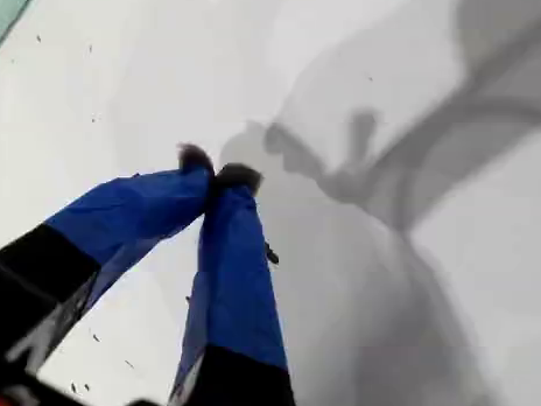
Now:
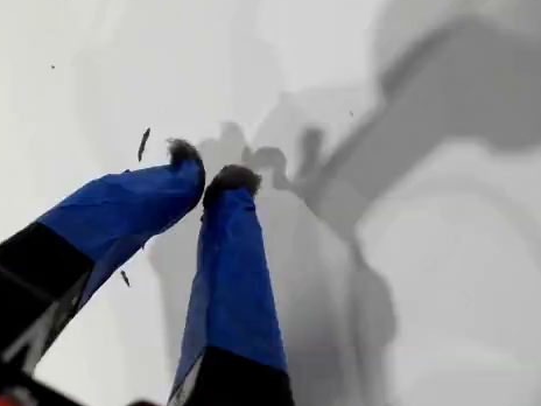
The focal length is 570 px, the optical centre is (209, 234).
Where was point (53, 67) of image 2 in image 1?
[93, 120]
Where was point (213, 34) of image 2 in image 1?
[218, 41]
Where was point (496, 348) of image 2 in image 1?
out of view
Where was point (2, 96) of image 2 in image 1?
[57, 159]
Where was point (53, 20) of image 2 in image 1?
[85, 78]
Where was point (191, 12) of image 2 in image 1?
[195, 28]
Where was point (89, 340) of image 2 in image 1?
[167, 379]
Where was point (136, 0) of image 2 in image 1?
[148, 35]
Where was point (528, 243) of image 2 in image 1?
out of view
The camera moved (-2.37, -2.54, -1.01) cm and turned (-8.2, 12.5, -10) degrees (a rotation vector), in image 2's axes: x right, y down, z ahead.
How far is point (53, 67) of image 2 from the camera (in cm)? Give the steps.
Same point in image 1: (93, 120)
Lens distortion: small
With the camera's turn undone = (93, 120) rotated by (8.2, -12.5, 10) degrees = (-20, -12)
Disparity in y = -12 − 67 = -79 px
Pixels from centre = -12 − 234 = -246 px
Depth = (focal length × move down − pixels from centre × move ahead) ÷ disparity = (570 × (-2.54) − (-246) × (-1.01)) ÷ (-79) = (-1447.8 − 248.46) ÷ (-79) = -1696.26 ÷ (-79) = 21.5 cm
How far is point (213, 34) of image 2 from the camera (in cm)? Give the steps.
Same point in image 1: (218, 41)
Lens distortion: small
With the camera's turn undone = (218, 41) rotated by (8.2, -12.5, 10) degrees = (133, -65)
Disparity in y = -65 − 34 = -99 px
Pixels from centre = -65 − 234 = -299 px
Depth = (focal length × move down − pixels from centre × move ahead) ÷ disparity = (570 × (-2.54) − (-299) × (-1.01)) ÷ (-99) = (-1447.8 − 301.99) ÷ (-99) = -1749.79 ÷ (-99) = 17.7 cm
